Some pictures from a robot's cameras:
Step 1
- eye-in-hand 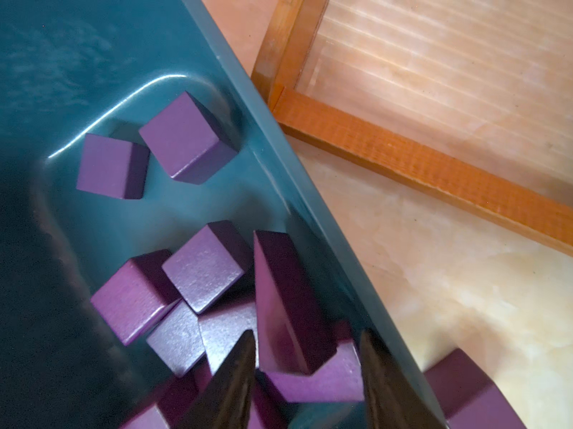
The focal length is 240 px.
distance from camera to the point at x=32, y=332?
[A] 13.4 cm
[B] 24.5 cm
A
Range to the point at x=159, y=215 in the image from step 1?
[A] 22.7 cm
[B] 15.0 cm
B
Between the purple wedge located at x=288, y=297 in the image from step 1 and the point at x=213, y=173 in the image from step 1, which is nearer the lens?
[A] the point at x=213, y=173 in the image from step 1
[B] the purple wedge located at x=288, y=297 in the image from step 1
B
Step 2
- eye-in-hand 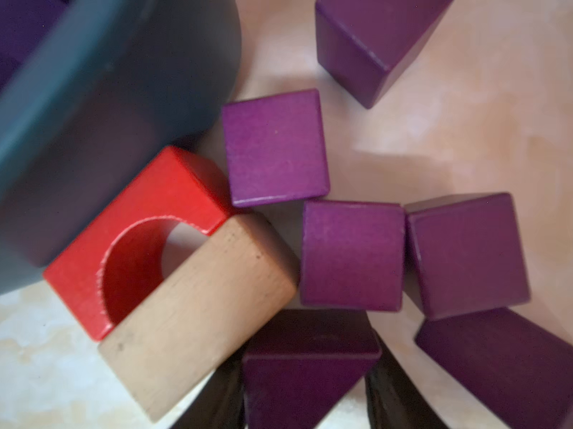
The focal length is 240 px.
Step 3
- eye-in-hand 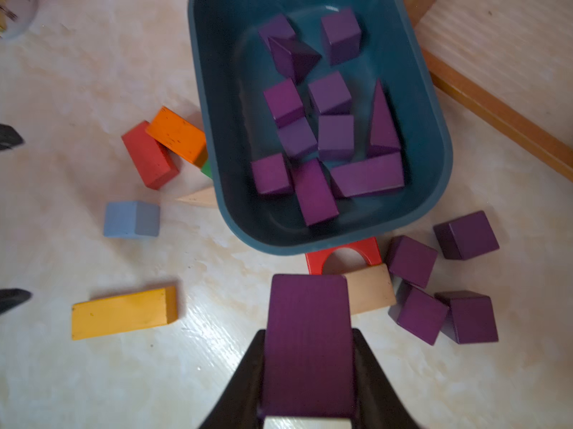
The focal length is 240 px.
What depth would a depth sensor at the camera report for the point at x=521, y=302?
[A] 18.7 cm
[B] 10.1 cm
A
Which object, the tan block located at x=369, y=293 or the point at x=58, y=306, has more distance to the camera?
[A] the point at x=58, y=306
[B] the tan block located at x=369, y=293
A
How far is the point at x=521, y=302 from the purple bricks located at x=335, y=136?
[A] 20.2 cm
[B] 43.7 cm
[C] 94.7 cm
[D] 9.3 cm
A
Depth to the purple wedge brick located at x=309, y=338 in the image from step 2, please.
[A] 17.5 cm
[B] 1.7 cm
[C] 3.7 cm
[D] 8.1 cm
D
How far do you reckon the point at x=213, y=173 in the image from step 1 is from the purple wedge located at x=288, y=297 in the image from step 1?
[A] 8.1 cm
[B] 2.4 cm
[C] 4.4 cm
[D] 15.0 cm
A
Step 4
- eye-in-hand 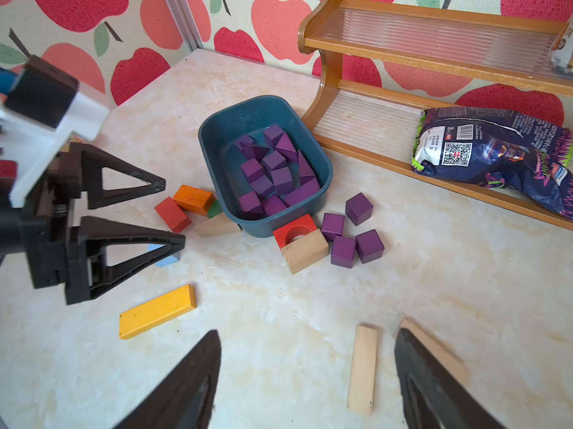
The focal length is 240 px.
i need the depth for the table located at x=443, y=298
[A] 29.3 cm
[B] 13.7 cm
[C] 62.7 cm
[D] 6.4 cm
A
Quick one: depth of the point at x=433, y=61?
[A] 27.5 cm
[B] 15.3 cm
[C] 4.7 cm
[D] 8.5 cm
A
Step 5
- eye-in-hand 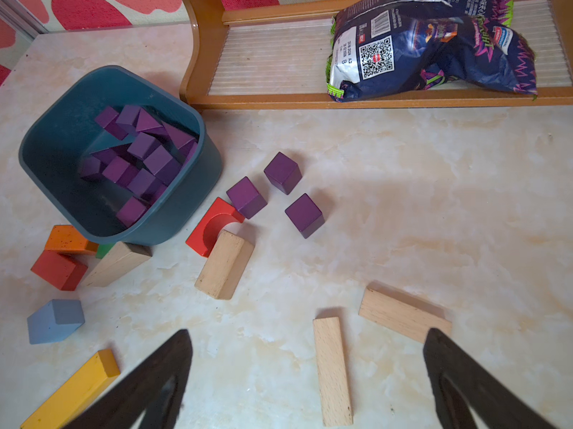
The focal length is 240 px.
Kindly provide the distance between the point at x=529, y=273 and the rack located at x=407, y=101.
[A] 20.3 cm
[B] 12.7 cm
A
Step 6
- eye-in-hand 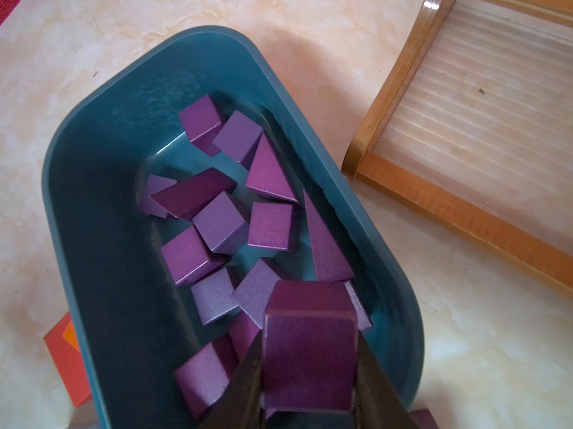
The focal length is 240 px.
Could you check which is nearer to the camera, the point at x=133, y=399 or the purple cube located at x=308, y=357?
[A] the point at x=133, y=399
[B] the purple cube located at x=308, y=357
B
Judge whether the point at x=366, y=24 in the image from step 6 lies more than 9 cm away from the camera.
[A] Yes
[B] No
A
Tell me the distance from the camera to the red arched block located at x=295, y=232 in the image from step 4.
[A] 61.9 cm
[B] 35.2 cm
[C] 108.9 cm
B
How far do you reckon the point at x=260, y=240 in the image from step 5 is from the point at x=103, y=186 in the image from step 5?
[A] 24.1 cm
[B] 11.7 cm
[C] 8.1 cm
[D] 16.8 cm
A
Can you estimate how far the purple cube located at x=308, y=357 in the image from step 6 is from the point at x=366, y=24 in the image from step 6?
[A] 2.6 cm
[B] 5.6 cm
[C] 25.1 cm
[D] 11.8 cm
C
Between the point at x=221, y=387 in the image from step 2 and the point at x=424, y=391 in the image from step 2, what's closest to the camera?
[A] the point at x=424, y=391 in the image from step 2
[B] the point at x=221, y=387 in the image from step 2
B
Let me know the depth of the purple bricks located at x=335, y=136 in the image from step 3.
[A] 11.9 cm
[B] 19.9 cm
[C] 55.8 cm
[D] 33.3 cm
B
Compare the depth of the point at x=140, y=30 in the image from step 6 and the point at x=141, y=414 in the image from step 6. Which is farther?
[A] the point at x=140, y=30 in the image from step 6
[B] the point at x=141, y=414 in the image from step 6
A
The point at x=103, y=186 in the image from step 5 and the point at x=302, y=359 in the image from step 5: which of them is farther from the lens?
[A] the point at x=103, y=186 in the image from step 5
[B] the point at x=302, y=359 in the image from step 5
A
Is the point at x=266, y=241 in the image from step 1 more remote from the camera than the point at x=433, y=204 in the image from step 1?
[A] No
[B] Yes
A
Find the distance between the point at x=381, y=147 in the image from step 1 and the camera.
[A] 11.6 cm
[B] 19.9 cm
A
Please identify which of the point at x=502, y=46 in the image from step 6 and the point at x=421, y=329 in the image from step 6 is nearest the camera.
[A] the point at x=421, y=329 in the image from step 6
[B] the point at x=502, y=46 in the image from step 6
A
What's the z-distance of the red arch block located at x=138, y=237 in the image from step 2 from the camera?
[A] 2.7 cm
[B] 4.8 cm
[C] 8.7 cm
C
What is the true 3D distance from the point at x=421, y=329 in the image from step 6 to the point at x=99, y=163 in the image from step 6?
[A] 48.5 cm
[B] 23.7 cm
B
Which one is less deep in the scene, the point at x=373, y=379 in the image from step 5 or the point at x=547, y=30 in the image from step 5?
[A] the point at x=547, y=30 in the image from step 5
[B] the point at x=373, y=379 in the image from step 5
B
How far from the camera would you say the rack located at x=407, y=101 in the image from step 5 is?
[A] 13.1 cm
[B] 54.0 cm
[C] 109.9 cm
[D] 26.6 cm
D
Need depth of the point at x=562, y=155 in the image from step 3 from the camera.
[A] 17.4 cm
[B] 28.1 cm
A
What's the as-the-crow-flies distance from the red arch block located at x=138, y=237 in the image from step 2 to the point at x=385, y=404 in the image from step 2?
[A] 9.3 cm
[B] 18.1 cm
A
